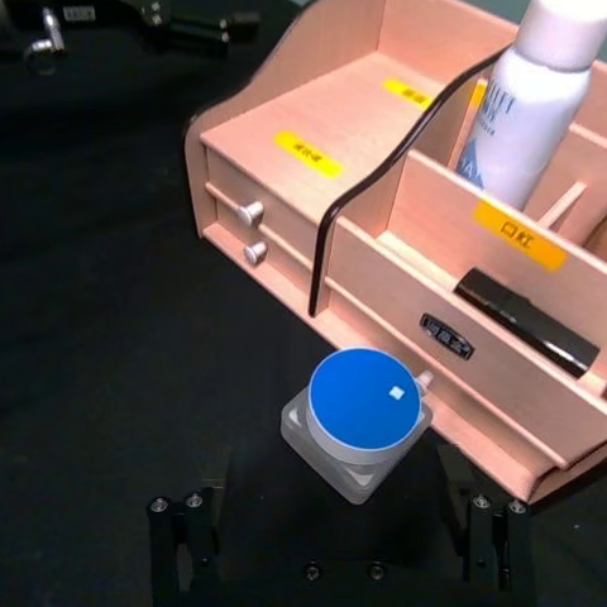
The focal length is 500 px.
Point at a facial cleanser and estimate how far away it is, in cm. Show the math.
Location: (529, 106)
Edge pixels: (494, 67), (577, 108)
Apparent size = √((577 - 494)² + (108 - 67)²) = 93 px
True size ≈ 4.2 cm
Depth = focal length · true size / apparent size = 500 · 4.2 / 93 = 22.6 cm
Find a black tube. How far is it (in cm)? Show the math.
Location: (529, 323)
Edge pixels: (463, 278), (591, 364)
Apparent size = √((591 - 463)² + (364 - 278)²) = 154 px
True size ≈ 7.6 cm
Depth = focal length · true size / apparent size = 500 · 7.6 / 154 = 24.7 cm
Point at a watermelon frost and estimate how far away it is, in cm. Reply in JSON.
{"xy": [364, 405], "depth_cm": 23.2}
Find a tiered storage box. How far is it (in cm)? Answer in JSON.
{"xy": [339, 127], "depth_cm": 31.8}
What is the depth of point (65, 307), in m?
0.316
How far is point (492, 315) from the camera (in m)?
0.264
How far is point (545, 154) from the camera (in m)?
0.245
